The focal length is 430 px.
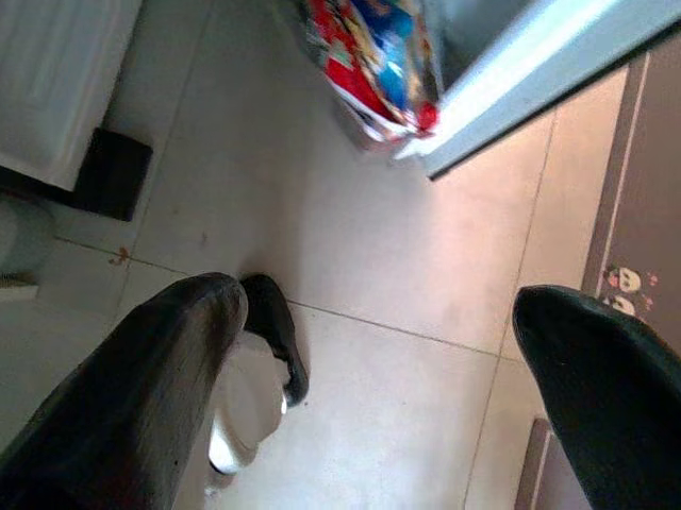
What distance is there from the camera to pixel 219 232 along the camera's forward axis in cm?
64.3

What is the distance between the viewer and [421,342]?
69.7 centimetres

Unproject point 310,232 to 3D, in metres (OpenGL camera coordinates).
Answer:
(-0.047, 0.028, -0.665)

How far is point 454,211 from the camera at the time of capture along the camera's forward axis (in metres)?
0.710

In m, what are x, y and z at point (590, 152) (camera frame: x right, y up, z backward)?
(0.446, 0.175, -0.768)

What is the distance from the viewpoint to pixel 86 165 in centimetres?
58.6

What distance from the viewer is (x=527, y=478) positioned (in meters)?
0.725

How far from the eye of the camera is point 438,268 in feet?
2.309

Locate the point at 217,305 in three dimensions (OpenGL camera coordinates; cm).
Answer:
(-2.5, -1.1, -8.8)

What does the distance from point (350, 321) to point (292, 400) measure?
14.7 centimetres

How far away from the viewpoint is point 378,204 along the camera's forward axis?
2.250ft

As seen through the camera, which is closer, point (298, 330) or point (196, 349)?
point (196, 349)

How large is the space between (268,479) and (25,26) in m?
0.696

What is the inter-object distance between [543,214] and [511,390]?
30.6 cm

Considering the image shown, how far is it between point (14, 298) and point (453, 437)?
67.5 cm

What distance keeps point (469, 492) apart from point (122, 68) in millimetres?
857

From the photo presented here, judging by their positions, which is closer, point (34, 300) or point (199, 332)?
point (199, 332)

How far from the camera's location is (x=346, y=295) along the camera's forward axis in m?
0.676

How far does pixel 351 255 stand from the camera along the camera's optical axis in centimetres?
67.7

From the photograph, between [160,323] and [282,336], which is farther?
[282,336]

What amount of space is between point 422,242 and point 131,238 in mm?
444
